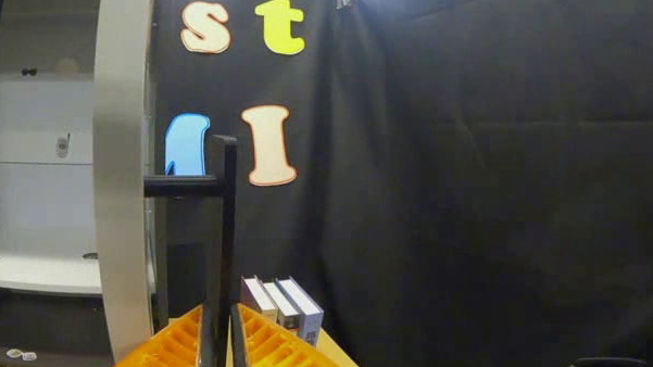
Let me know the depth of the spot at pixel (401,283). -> 94.9 cm
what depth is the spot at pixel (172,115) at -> 95.8 cm
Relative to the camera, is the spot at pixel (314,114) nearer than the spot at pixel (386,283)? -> No
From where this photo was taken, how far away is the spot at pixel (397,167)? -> 98.5 cm
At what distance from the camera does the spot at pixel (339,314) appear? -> 110.8 cm
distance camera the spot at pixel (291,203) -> 113.1 cm
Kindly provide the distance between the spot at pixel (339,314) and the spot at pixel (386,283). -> 23.3 cm
